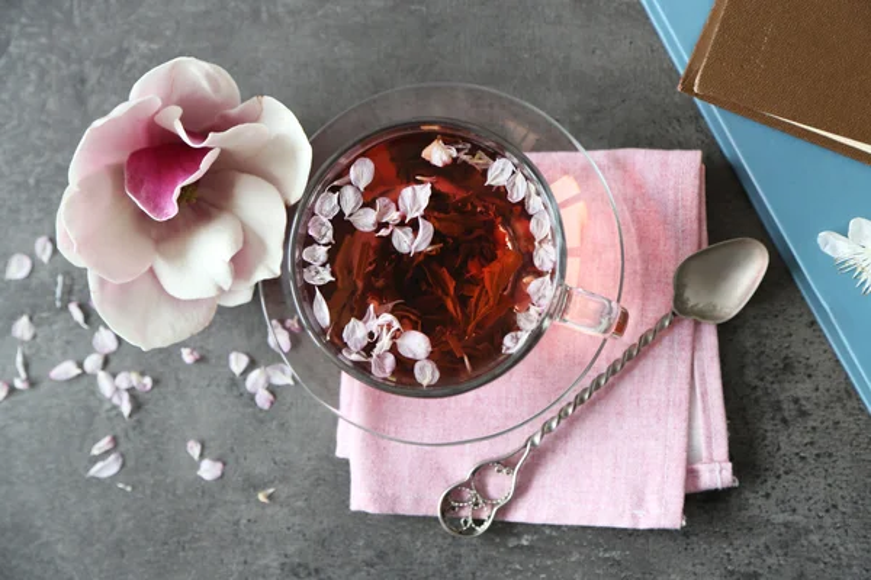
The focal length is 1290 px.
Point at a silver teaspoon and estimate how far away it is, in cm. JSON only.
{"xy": [691, 299], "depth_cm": 49.3}
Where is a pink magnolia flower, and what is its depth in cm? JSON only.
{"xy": [182, 200], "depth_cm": 47.3}
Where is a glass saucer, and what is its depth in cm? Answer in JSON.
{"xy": [530, 373], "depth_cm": 49.1}
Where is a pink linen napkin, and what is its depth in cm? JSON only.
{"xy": [610, 428], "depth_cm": 49.8}
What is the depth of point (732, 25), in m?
0.469
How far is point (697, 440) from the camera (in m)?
0.497
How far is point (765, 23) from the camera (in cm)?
46.9
